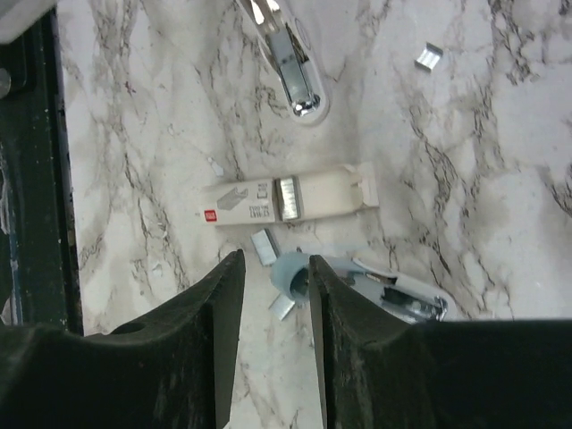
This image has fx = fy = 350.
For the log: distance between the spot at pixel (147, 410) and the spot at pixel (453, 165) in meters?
0.204 metres
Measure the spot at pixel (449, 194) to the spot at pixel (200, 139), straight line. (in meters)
0.180 metres
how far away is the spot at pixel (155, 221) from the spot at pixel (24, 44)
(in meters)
0.224 metres
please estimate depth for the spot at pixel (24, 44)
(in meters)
0.329 metres
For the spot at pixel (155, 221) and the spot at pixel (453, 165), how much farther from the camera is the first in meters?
0.076 metres
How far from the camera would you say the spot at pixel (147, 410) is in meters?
0.059 metres
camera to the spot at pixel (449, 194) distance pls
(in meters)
0.209 metres
